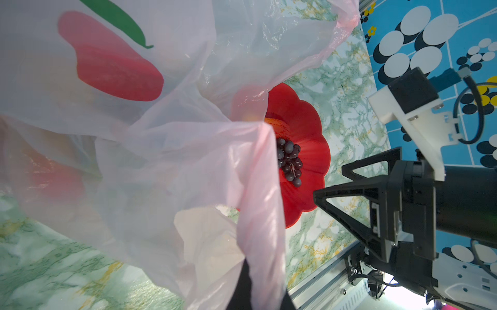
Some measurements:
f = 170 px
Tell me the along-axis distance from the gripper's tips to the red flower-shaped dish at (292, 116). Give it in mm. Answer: 311 mm.
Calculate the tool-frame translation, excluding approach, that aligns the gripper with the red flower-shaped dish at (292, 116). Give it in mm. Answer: 80 mm right, 33 mm down.
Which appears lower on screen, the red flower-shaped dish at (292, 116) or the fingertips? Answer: The fingertips.
